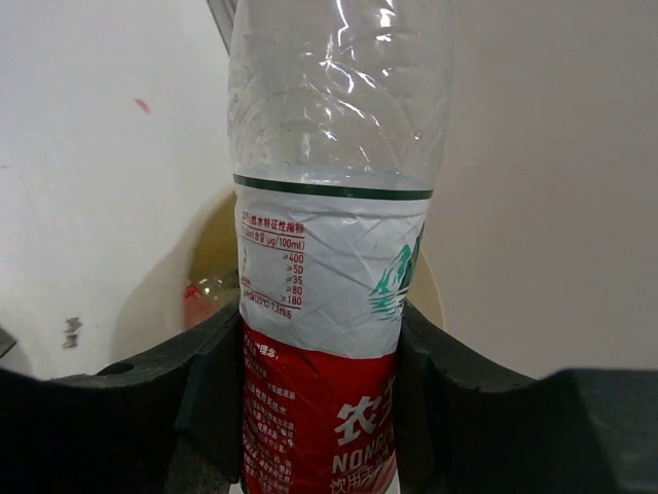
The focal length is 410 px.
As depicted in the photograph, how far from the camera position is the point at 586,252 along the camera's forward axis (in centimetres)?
38.4

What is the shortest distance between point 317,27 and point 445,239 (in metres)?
0.425

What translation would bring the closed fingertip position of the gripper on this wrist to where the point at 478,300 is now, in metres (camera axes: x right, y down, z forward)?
(0.173, 0.048, 0.332)

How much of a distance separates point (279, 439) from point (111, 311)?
1.236ft

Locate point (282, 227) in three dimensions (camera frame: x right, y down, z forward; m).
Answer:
(-0.012, -0.004, 0.089)

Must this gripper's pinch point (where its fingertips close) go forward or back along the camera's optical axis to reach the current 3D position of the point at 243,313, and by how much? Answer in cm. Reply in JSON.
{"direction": "back", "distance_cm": 4.4}

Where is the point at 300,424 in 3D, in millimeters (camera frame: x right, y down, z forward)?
(-9, 44, 98)

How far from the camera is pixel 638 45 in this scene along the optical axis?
0.318 meters

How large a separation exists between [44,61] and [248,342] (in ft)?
1.627

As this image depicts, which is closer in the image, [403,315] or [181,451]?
[181,451]

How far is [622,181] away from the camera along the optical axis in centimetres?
34.9

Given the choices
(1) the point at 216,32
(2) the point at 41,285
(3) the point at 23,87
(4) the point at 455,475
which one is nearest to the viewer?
(4) the point at 455,475

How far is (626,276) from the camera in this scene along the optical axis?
36.5 cm

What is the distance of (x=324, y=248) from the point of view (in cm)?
8.8

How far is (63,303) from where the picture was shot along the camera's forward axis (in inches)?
15.14

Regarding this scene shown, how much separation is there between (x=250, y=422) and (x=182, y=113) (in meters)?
0.502

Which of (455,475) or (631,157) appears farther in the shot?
(631,157)

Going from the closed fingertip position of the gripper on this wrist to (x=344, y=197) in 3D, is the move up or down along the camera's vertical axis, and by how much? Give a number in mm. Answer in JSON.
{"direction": "up", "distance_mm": 29}

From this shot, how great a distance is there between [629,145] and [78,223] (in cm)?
52.4

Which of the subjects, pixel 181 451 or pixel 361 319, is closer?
pixel 181 451

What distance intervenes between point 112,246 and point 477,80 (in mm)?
421

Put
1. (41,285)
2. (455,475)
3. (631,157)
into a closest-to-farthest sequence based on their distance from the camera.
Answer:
(455,475)
(631,157)
(41,285)

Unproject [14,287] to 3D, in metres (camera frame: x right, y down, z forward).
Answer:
(-0.295, 0.040, 0.364)

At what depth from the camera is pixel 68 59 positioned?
1.477 feet

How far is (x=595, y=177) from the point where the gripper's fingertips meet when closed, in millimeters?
330

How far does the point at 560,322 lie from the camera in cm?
41.9

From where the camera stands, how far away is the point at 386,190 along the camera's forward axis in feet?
0.283
